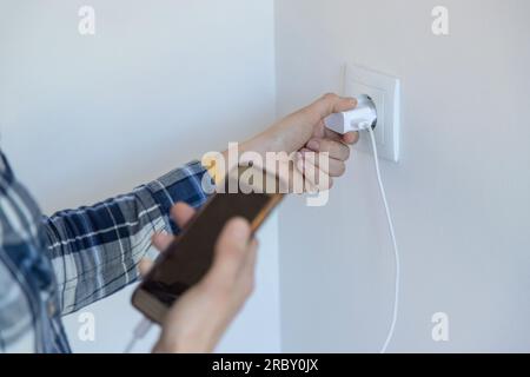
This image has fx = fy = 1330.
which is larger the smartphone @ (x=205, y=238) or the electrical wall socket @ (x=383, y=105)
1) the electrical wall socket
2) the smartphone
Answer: 2
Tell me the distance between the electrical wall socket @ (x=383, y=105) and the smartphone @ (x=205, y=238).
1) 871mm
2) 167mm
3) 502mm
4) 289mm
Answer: 4
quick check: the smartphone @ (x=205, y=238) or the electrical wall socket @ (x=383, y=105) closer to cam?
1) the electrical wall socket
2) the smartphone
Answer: 2
